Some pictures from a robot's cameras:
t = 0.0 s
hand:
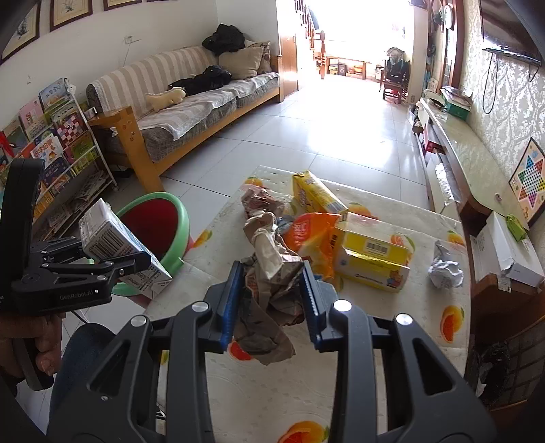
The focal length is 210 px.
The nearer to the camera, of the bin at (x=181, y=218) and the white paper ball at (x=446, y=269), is the white paper ball.
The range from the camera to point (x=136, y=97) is 1.184 m.
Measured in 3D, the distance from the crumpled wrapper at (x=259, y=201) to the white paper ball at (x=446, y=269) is 0.346 m.
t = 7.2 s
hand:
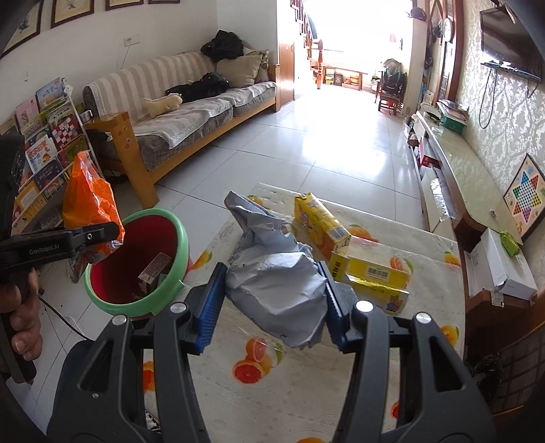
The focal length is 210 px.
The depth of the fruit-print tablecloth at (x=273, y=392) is 0.205 m.
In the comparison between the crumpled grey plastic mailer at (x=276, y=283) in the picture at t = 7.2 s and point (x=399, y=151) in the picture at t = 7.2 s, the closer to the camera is the crumpled grey plastic mailer at (x=276, y=283) in the picture at t = 7.2 s.
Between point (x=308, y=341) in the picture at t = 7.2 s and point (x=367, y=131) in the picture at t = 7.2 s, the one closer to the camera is point (x=308, y=341) in the picture at t = 7.2 s.
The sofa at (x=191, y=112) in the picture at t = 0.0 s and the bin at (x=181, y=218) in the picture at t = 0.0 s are 1.070 m apart.
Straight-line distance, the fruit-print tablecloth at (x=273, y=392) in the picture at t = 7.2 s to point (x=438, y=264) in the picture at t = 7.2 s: 0.393 m.
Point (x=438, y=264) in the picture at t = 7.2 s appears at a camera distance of 0.328 m.
